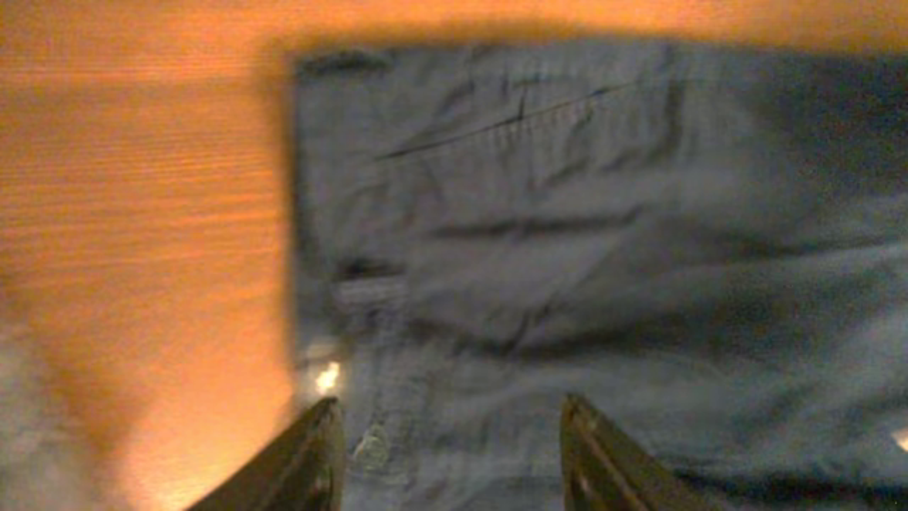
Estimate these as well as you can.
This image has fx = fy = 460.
> To center the gripper on the garment seen at (603,210), go left or right?
Right.
> What's the forward offset of the garment seen at (603,210) from the fingertips along the tool axis (cm)?
21 cm.
